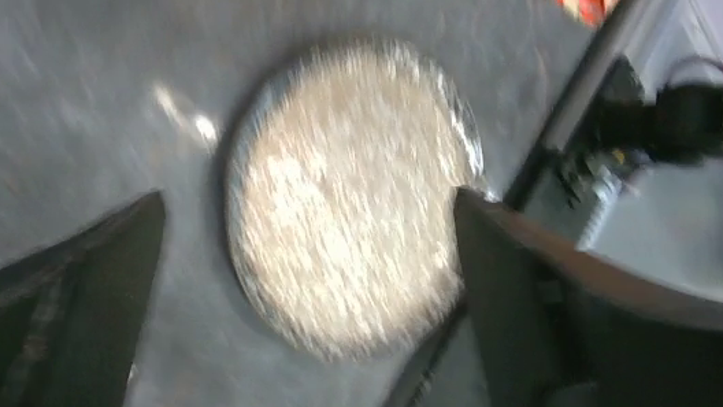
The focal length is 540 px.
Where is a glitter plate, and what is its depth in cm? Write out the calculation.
Position in the image: (355, 144)
Edges: (321, 357), (378, 39)
Size in the image = √((378 - 321)² + (357 - 39)²) = 323 px
Real size ≈ 28.1 cm
Depth = focal length × real size / size in the image = 540 × 28.1 / 323 = 47.0 cm
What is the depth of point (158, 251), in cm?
14.5
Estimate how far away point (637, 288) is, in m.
0.085
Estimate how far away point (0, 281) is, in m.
0.083
